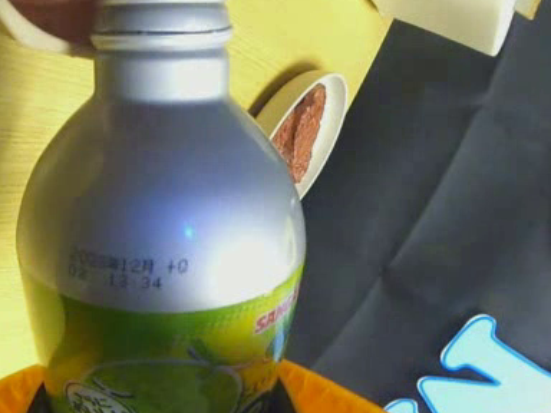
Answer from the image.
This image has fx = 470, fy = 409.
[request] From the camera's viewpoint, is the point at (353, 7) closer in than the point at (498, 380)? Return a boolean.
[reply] true
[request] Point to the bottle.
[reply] (161, 220)
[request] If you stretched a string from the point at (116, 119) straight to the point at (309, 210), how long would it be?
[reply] Somewhere around 66.6 cm.
